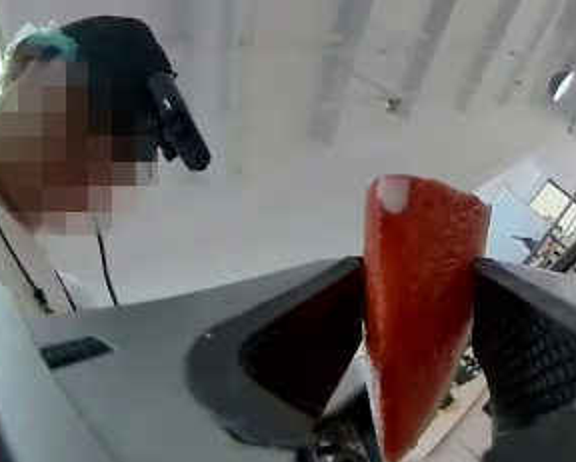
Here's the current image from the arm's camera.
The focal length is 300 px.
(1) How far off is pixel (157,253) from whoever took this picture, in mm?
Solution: 2991 millimetres
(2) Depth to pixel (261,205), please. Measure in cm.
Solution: 332.8 centimetres
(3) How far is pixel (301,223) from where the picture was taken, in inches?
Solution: 131.0 inches
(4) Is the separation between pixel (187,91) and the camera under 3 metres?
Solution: Yes
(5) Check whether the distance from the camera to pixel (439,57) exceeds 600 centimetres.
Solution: No
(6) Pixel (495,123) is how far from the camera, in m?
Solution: 4.509 metres
